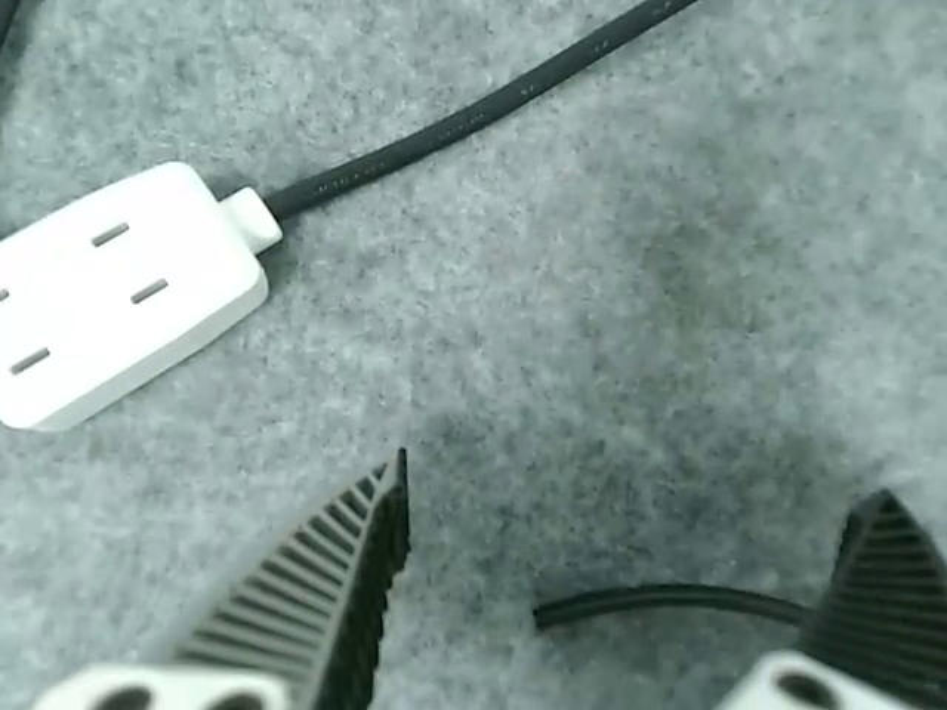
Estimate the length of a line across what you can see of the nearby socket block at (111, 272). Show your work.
Physical size: about 3.3 cm
Endpoints: (72, 203), (165, 369)
Size in the image = sqrt((165 - 72)^2 + (369 - 203)^2) = 190 px
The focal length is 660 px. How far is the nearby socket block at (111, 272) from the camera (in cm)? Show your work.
Distance = focal length * physical size / size in the image = 660 * 3.3 / 190 = 11.5 cm
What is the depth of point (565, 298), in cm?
14.4
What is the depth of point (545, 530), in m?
0.140
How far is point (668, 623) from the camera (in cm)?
14.1
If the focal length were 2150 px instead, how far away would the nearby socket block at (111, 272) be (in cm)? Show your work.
Distance = focal length * physical size / size in the image = 2150 * 3.3 / 190 = 37.3 cm
